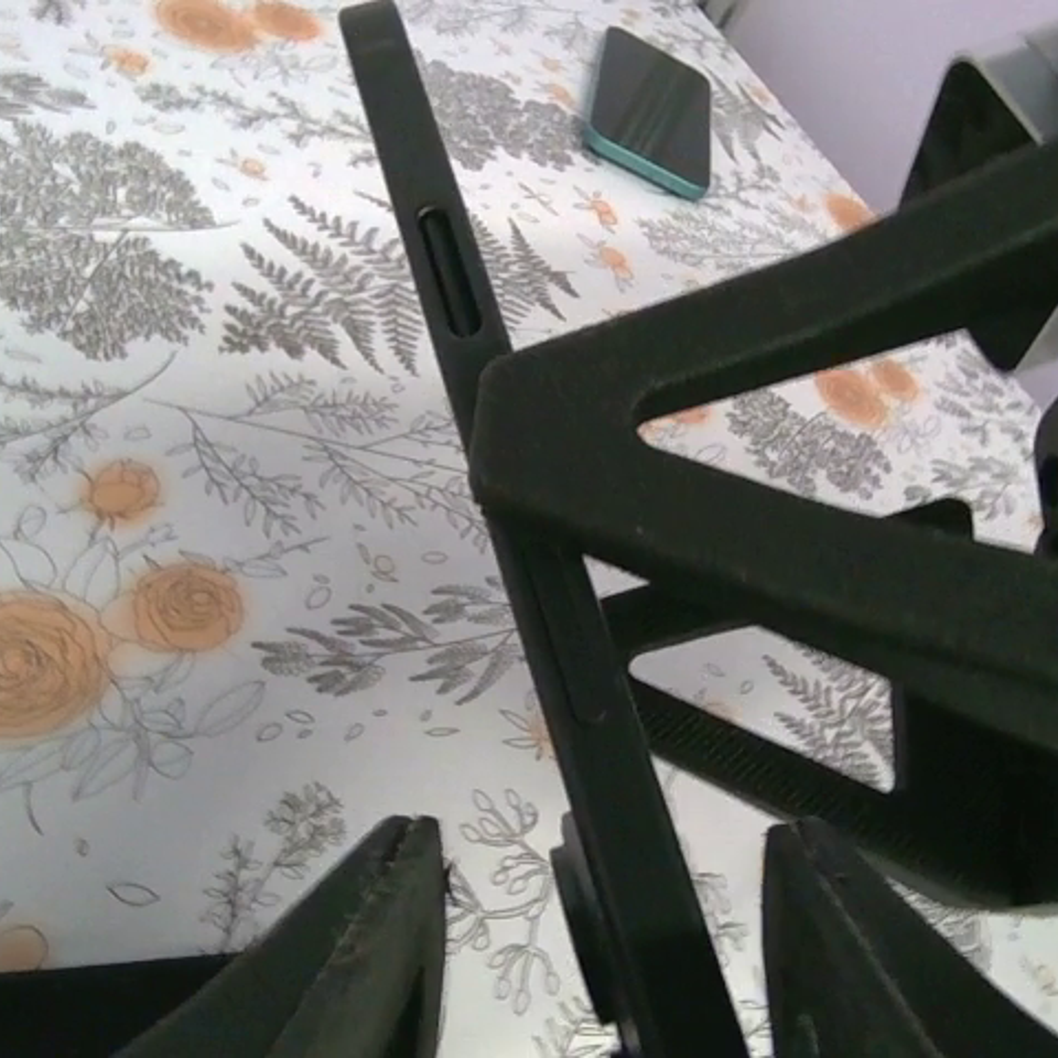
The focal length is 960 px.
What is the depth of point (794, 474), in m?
0.393
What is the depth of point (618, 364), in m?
0.087
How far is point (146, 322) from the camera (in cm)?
29.4
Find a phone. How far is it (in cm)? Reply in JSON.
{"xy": [651, 98], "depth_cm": 52.1}
